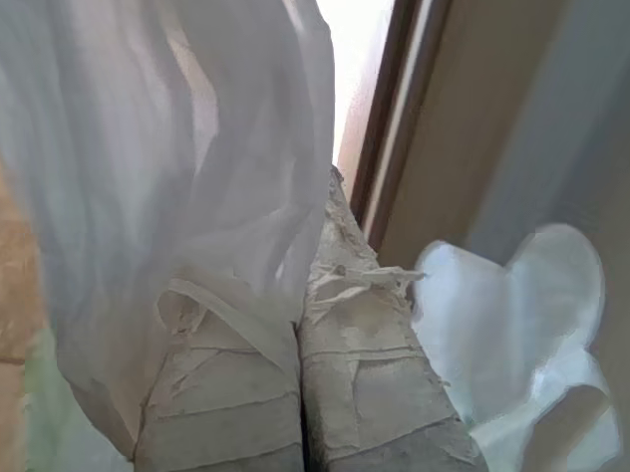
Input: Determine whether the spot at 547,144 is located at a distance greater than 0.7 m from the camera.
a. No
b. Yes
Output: a
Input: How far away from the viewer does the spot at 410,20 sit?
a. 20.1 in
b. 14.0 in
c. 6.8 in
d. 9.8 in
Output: a
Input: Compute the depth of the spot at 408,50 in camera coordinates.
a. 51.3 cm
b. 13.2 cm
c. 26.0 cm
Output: a
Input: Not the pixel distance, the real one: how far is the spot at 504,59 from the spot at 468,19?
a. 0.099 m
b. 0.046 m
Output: b
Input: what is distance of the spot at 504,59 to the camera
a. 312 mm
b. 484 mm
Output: b
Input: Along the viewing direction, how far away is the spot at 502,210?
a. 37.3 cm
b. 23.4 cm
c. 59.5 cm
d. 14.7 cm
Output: c
